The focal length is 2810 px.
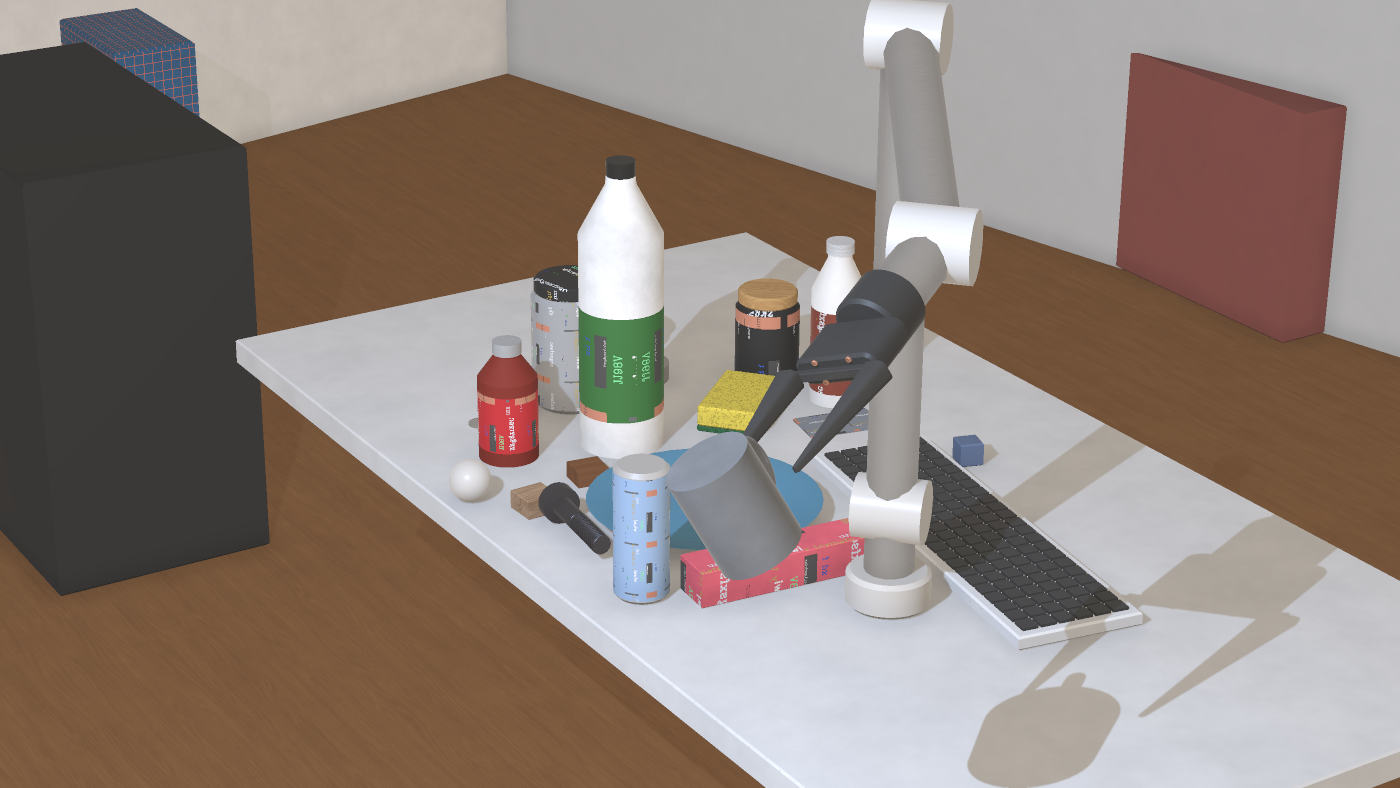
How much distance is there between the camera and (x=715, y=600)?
2614 mm

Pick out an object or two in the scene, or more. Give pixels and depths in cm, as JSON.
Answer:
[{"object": "block", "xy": [527, 500], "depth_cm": 277.7}, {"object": "can", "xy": [641, 529], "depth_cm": 258.2}]

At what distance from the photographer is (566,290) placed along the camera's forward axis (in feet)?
9.725

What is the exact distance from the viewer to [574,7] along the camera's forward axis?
6733mm

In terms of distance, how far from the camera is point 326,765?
391.9 centimetres

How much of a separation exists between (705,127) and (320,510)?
2119 millimetres

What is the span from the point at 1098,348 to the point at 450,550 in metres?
1.456

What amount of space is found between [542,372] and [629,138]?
11.642ft

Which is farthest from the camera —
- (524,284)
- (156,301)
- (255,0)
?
(255,0)

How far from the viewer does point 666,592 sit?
8.608ft

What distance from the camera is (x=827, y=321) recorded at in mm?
3005

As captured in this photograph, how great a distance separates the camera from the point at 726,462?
1.992 metres

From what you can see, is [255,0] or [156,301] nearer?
[156,301]

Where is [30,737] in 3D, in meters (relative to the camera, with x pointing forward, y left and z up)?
(3.984, 0.948, -0.486)

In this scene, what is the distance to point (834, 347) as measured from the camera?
2.124 m

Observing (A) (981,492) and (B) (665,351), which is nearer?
(A) (981,492)

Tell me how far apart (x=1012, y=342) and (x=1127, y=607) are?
9.234 feet

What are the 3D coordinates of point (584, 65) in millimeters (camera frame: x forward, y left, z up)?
(6765, 278, 790)
